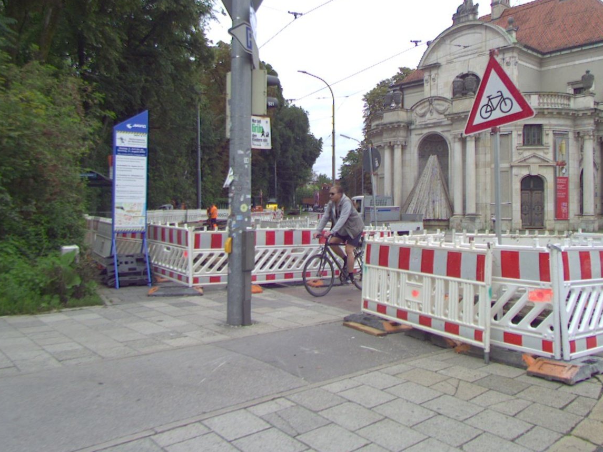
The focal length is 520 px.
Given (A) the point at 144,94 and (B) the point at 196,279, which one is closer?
(B) the point at 196,279

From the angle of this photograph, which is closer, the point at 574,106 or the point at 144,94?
the point at 574,106

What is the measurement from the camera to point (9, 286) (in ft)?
23.4

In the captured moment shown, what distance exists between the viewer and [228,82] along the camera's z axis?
6.76 meters

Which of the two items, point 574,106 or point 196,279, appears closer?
point 196,279

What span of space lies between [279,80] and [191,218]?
124ft

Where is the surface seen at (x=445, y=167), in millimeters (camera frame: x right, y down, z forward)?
(9902, -3915, 35675)

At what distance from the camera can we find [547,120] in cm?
3117

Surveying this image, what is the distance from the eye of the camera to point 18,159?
8.74 m

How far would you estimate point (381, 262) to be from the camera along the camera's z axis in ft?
21.7

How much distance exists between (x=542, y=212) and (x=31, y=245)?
1179 inches

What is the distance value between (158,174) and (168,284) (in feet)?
110

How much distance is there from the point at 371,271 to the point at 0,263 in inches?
217

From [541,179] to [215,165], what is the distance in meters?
32.7

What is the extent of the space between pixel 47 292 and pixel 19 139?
10.4ft

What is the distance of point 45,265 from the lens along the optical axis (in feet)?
25.3

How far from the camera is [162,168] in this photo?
1585 inches

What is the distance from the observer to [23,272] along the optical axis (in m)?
7.39

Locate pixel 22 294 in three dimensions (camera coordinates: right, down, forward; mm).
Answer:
(-3779, 885, 7141)

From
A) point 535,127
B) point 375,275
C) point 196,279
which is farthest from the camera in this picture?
point 535,127

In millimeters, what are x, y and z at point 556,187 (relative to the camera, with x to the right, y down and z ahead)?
(15339, -2239, 31386)

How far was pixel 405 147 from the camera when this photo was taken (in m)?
37.1

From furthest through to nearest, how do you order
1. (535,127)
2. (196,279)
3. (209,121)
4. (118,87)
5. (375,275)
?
(209,121), (535,127), (118,87), (196,279), (375,275)
